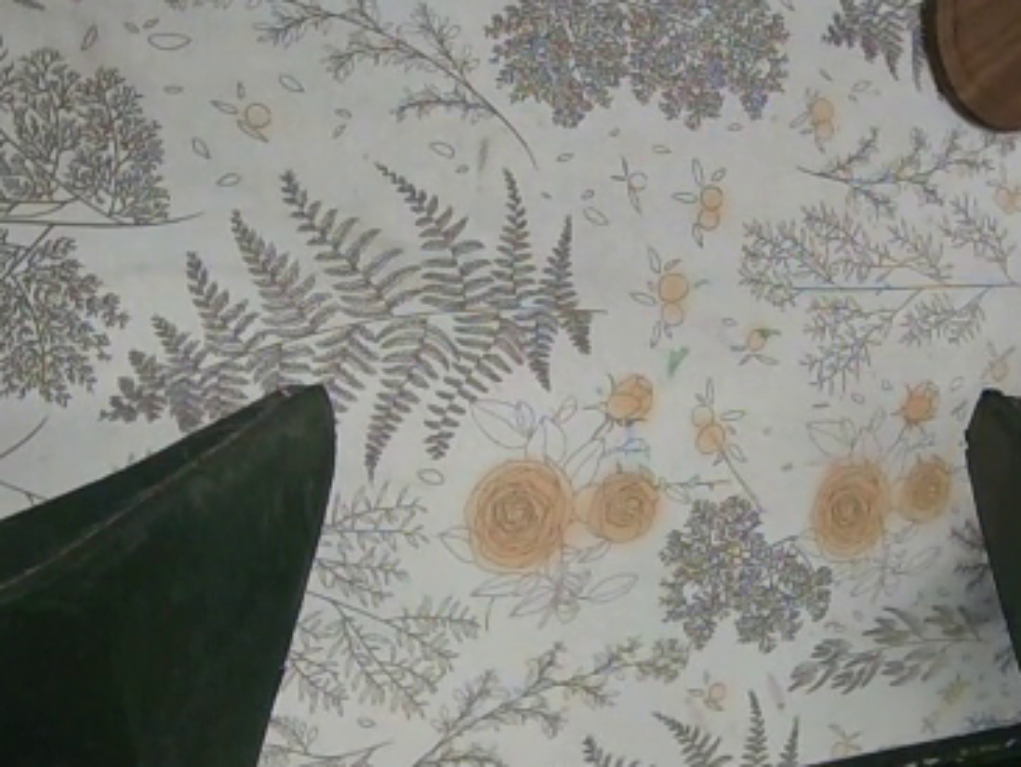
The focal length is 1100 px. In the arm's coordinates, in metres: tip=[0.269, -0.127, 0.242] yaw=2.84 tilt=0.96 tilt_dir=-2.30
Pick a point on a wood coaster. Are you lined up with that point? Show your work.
Wood coaster: pixel (1008, 15)
Where the gripper would land if lowered straight down: (292, 316)
Error right in the picture: about 0.293 m
Error up in the picture: about 0.124 m
Picture right, in the arm's axes = (cos(yaw), sin(yaw)) = (cos(2.84), sin(2.84)) = (-0.955, 0.297)
Picture up, in the arm's axes = (-sin(yaw), cos(yaw)) = (-0.297, -0.955)
Move = error right * picture right + error up * picture up = 0.293 * (-0.955, 0.297) + 0.124 * (-0.297, -0.955) = (-0.317, -0.031) m
New position = tip + move = (0.269, -0.127) + (-0.317, -0.031) = (-0.048, -0.158) m
Distance to move = sqrt((-0.317)^2 + (-0.031)^2) = 0.319 m
Lined up (within 0.02 m)? 0.319 >= 0.02, so no
